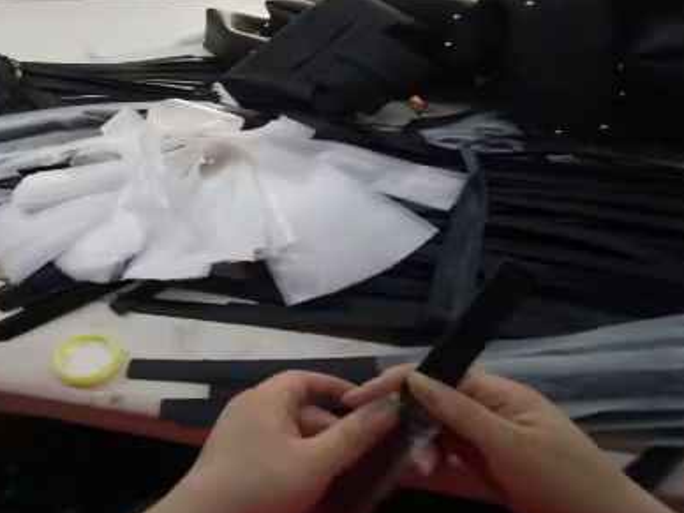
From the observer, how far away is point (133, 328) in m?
0.54

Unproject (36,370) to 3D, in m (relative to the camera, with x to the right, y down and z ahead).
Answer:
(-0.273, 0.140, 0.493)

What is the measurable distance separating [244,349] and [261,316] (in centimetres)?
4.6

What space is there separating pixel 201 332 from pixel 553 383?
0.28 metres

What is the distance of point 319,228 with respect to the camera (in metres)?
0.57

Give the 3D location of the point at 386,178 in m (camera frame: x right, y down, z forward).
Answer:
(0.049, -0.112, 0.625)

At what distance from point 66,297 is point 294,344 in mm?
232

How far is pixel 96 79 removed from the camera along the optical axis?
85.3 cm

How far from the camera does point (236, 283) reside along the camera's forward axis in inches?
23.03

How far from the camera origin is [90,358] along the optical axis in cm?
49.5

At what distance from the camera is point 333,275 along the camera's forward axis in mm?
553

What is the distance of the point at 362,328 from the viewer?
0.55 metres

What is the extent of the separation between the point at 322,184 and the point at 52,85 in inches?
23.54

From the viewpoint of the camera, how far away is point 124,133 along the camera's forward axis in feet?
1.95

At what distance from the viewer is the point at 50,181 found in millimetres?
582

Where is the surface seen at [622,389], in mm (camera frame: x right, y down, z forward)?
(185, 113, 497)
